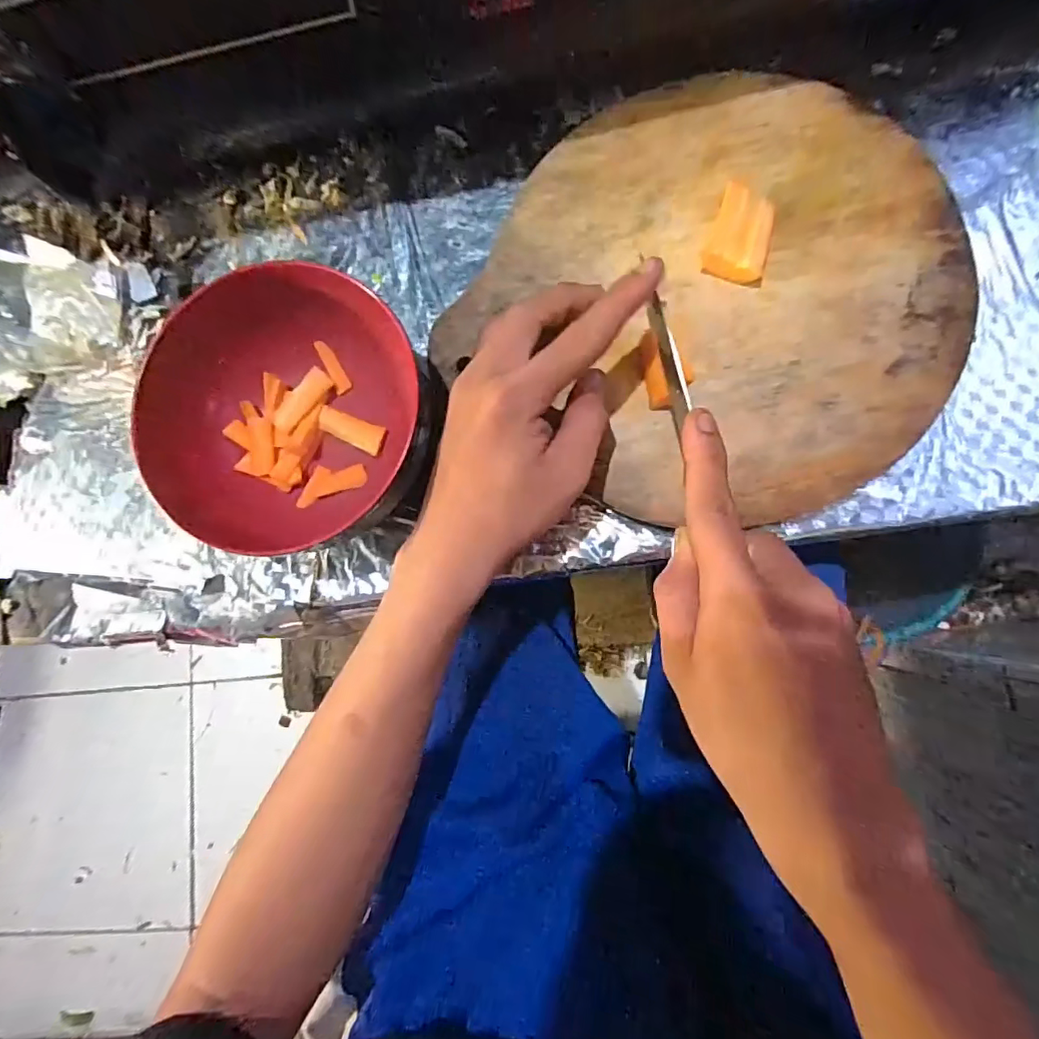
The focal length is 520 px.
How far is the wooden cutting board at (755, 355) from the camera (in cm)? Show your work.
Edges: (432, 328), (976, 328)
Real size ≈ 28.0 cm
Size in the image = 976 - 432 = 544 px
Depth = focal length * real size / size in the image = 520 * 28.0 / 544 = 26.8 cm
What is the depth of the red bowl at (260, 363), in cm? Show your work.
Edges: (131, 407), (445, 407)
Real size ≈ 16.9 cm
Size in the image = 445 - 131 = 314 px
Depth = focal length * real size / size in the image = 520 * 16.9 / 314 = 28.0 cm
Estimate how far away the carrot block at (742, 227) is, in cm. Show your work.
Edges: (749, 187), (718, 279)
Real size ≈ 4.9 cm
Size in the image = sqrt((749 - 718)^2 + (279 - 187)^2) = 97 px
Depth = focal length * real size / size in the image = 520 * 4.9 / 97 = 26.3 cm
